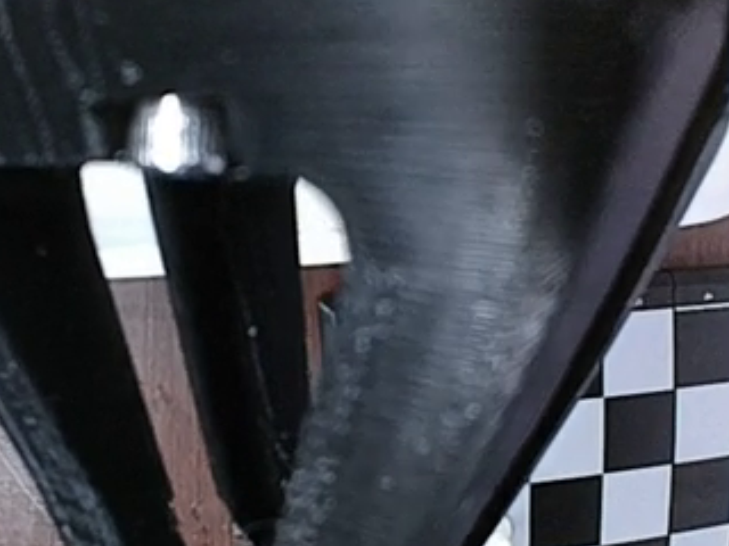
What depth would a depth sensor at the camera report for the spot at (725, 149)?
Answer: 246 mm
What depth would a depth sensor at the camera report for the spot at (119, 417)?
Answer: 63 mm
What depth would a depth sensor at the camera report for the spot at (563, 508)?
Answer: 295 mm
